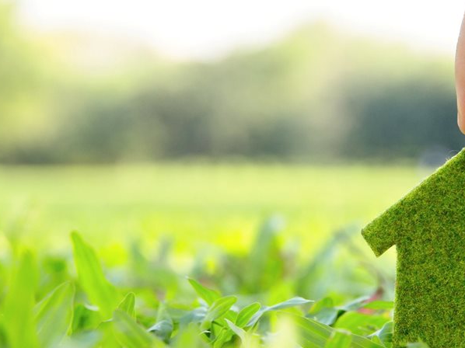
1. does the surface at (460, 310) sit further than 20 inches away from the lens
No.
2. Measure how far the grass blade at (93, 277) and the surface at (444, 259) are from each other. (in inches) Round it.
3 inches.
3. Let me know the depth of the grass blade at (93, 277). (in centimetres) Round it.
25 centimetres.
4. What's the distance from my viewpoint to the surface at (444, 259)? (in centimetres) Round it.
23 centimetres.
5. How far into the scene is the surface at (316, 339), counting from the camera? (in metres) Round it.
0.21 metres.
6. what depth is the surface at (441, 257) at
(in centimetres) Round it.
23 centimetres.
